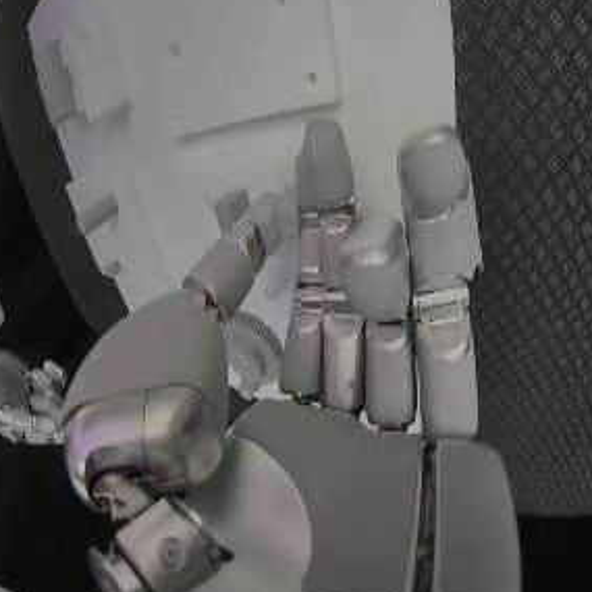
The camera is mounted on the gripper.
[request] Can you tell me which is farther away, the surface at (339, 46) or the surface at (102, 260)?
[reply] The surface at (102, 260).
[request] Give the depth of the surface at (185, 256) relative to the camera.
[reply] Roughly 220 mm.
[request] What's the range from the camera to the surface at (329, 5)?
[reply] Roughly 89 mm.
